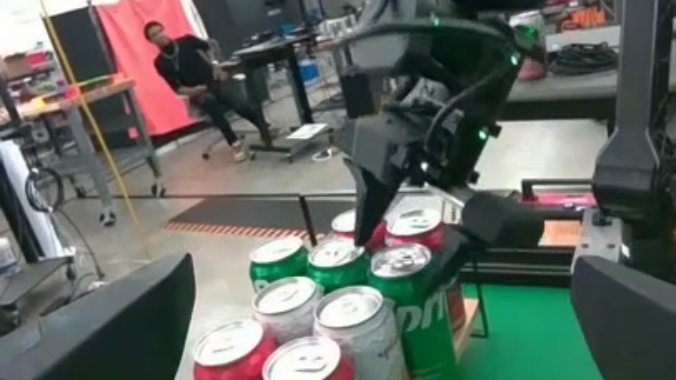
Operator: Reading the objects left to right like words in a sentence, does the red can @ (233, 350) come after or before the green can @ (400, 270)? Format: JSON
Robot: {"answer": "before"}
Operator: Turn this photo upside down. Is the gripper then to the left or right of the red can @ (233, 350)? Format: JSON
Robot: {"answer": "left"}
